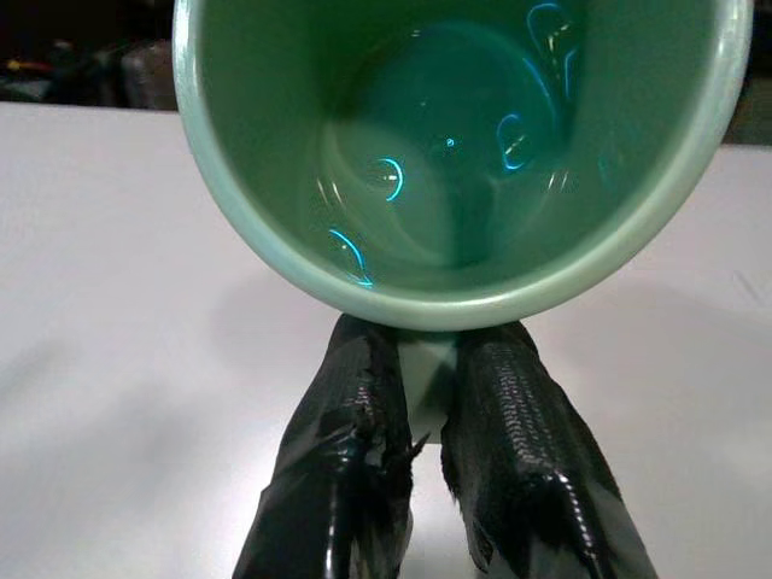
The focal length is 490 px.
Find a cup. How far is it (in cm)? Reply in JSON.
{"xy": [443, 165], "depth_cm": 13.4}
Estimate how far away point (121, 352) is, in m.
0.287
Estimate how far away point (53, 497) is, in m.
0.222
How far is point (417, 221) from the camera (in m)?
0.134
